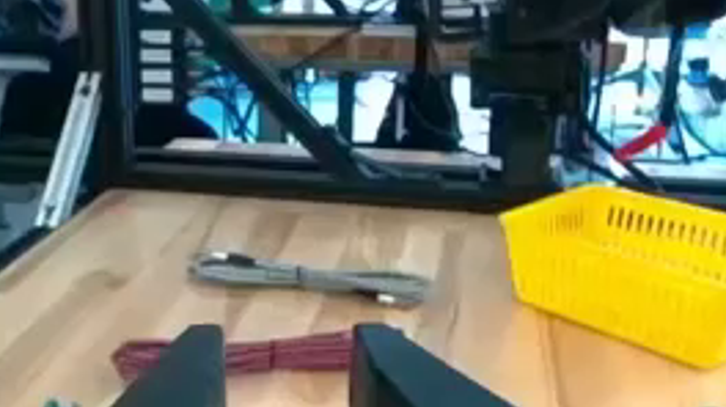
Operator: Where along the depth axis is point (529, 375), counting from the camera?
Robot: 19.9 inches
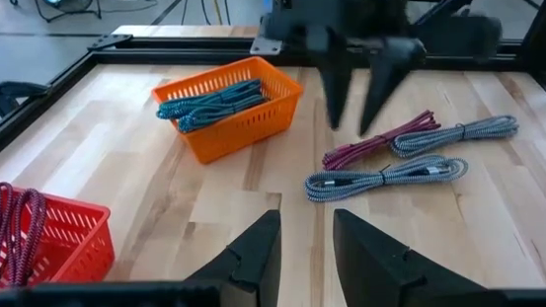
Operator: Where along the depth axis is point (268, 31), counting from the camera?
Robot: 11.9 inches
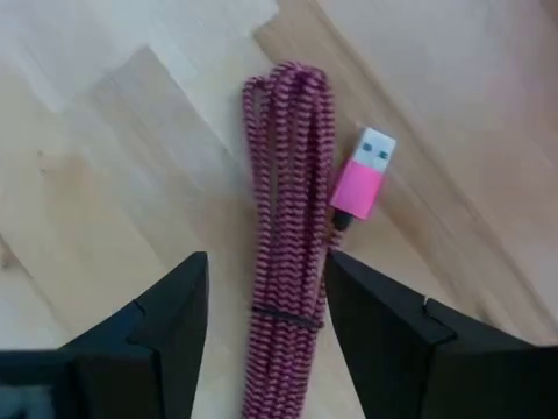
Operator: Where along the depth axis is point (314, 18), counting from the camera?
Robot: 5.0 inches
